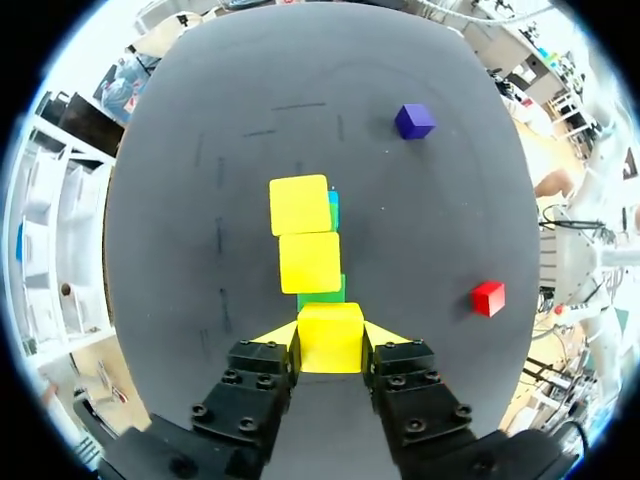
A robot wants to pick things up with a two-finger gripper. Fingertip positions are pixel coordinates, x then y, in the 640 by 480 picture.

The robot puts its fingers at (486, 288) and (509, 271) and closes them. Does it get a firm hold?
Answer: No

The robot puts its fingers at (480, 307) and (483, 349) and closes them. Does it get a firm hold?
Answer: No

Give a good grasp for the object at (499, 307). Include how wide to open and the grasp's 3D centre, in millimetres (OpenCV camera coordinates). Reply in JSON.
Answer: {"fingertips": [[466, 310], [499, 279]], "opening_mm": 68, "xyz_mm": [186, 60, 198]}

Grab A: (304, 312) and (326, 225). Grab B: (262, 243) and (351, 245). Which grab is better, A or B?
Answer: B

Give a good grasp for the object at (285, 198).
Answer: [[265, 242], [348, 234]]

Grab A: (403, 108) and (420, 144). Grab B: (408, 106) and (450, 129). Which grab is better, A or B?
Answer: A

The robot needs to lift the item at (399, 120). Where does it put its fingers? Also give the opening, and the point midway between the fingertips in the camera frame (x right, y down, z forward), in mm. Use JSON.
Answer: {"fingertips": [[386, 117], [434, 137]], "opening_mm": 61, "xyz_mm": [93, -134, 201]}

